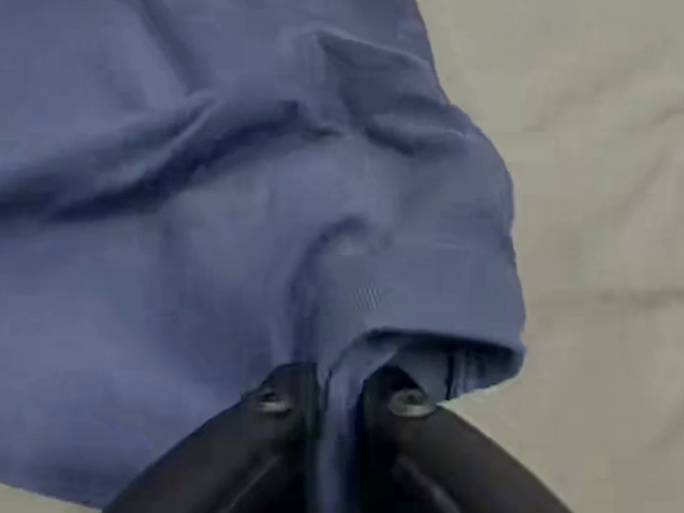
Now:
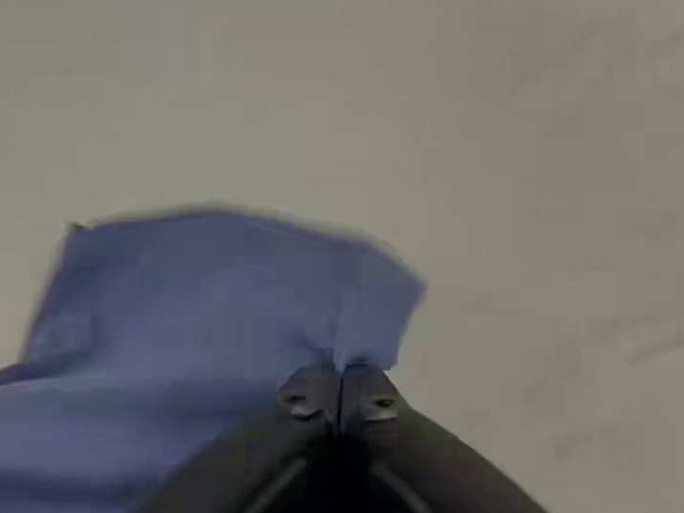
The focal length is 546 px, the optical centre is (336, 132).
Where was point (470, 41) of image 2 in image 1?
out of view
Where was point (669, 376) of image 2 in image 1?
[559, 20]
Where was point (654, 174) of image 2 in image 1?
out of view
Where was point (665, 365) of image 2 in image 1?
[556, 14]
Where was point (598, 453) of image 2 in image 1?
[510, 42]
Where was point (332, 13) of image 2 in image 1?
out of view
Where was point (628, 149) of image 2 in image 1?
out of view
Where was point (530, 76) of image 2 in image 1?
out of view
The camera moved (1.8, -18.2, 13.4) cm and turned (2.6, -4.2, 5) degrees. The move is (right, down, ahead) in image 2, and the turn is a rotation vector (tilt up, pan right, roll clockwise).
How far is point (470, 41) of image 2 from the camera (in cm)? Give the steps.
In image 1: out of view, so can't triangulate
Estimated depth ≈ 33.7 cm
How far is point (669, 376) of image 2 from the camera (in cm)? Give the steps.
In image 1: (559, 20)
Lens distortion: too large to triangulate
Estimated depth ≈ 20.0 cm
